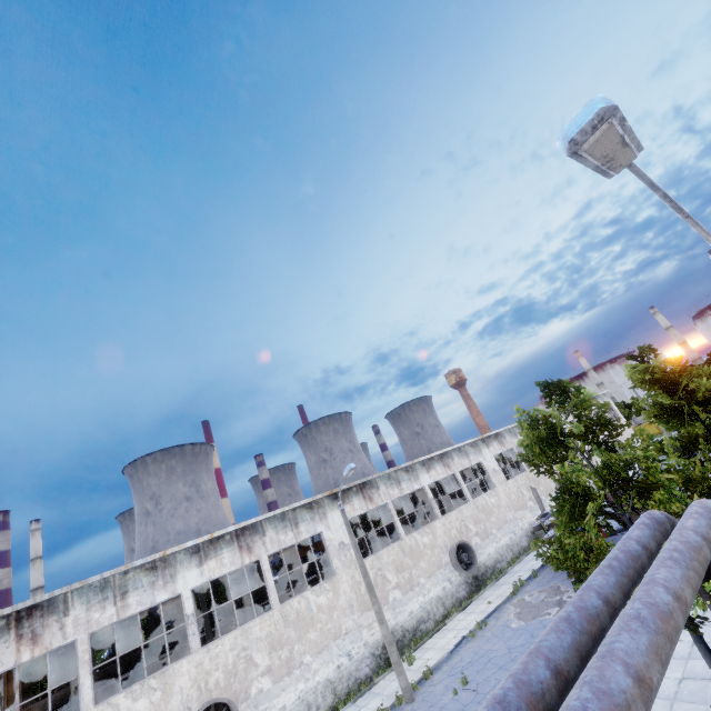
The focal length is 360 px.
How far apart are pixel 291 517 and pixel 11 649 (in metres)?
12.6

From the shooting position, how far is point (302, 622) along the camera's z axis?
19391 mm

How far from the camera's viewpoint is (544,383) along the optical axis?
11.8m

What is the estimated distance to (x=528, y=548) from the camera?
98.8 ft

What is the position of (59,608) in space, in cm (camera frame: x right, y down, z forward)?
(-1269, 1083, 1523)

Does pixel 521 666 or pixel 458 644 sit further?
pixel 458 644

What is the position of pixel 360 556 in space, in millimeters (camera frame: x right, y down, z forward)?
(257, 10321, 18297)

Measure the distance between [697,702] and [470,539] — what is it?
61.8 feet

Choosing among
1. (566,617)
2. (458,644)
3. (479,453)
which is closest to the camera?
(566,617)

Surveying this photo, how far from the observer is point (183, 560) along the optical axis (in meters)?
18.3

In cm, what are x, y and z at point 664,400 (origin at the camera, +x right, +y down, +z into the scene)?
(1641, 239, 1886)

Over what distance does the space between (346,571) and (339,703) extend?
19.2ft

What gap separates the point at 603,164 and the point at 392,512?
2600 cm

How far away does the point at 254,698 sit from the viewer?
16.8 metres

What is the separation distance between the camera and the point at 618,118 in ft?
10.6

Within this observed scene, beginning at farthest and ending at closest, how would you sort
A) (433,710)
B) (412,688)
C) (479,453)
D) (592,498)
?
1. (479,453)
2. (412,688)
3. (433,710)
4. (592,498)

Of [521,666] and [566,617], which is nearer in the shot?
[521,666]

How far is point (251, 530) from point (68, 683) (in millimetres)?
28076

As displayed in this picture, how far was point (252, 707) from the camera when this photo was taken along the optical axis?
16.6m

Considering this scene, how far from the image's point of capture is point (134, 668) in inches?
1099

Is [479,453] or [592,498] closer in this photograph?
[592,498]

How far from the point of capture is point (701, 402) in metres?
19.5

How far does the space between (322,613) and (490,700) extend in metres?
19.3
